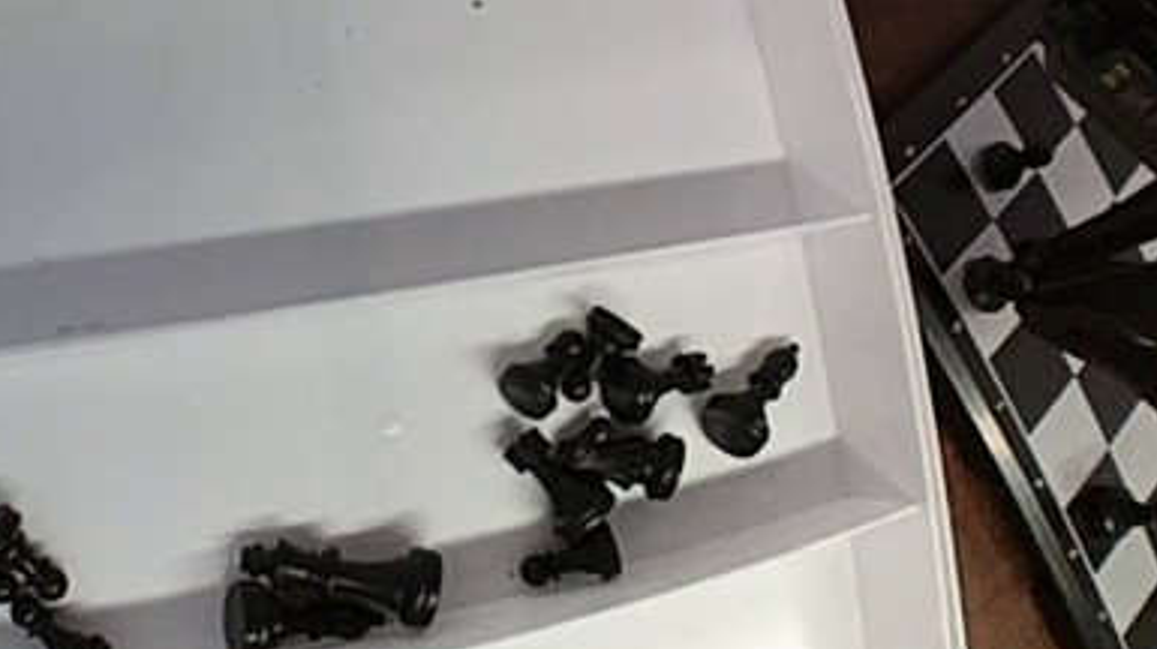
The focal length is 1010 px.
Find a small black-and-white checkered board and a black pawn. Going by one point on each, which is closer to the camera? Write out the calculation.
Small black-and-white checkered board: pixel (1155, 608), depth ~ 29.2 cm
Black pawn: pixel (581, 497), depth ~ 24.1 cm
Depths: 24.1 < 29.2
Answer: black pawn
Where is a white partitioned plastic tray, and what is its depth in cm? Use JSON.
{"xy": [160, 190], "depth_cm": 23.8}
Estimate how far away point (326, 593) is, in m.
0.223
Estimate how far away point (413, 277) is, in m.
0.251
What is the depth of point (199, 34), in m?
0.247
